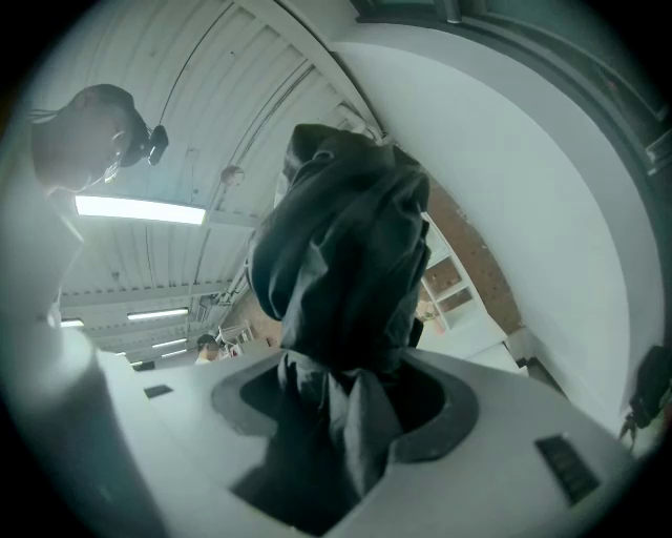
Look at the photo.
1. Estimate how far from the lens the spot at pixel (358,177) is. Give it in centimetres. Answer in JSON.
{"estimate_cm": 7.7}
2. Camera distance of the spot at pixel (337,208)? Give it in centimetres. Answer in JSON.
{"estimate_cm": 7.7}
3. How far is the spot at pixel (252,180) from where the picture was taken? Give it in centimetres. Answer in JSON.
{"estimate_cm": 155.1}
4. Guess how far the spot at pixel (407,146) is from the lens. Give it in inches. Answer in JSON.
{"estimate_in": 48.8}
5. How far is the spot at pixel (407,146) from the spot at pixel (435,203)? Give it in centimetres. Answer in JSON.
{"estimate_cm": 61.8}
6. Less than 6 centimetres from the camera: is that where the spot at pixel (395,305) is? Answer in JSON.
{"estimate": false}
